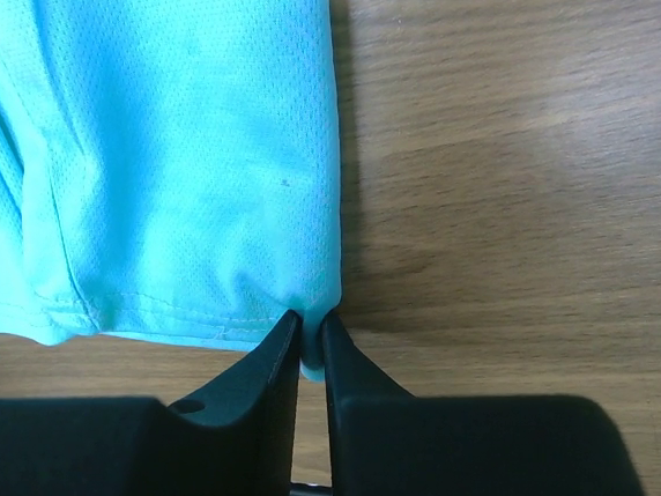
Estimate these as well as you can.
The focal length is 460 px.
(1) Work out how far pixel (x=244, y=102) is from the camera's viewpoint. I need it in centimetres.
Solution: Maybe 11.6 centimetres.
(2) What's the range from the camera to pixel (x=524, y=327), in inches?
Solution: It's 5.2 inches away.
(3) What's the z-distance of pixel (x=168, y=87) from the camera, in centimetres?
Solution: The depth is 12.2 centimetres.
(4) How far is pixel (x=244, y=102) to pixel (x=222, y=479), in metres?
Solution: Best guess: 0.091 metres.
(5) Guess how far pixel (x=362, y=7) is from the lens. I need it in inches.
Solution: Somewhere near 4.2 inches.
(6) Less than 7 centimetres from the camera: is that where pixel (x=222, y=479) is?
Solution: Yes
